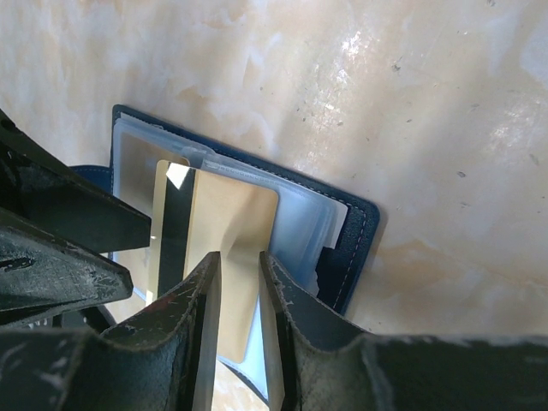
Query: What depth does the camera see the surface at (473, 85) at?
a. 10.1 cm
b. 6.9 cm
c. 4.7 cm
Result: a
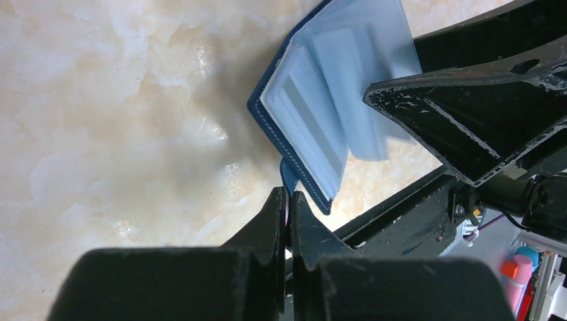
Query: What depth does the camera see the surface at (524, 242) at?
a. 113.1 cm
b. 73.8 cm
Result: b
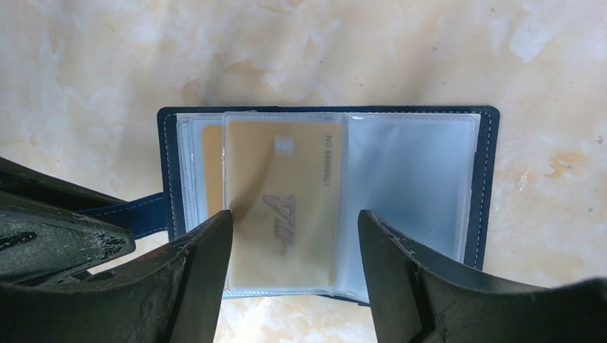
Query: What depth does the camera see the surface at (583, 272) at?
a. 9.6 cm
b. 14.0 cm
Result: b
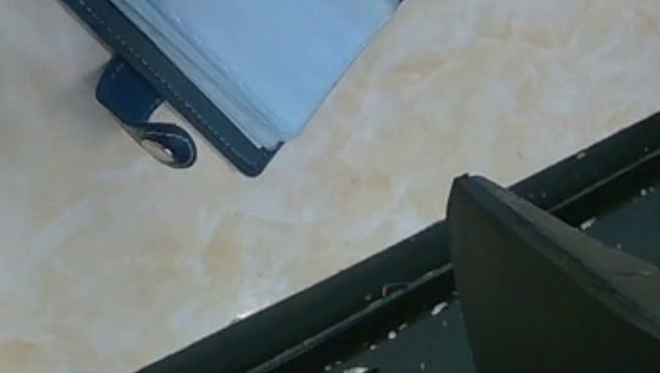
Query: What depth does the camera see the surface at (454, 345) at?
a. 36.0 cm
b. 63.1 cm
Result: a
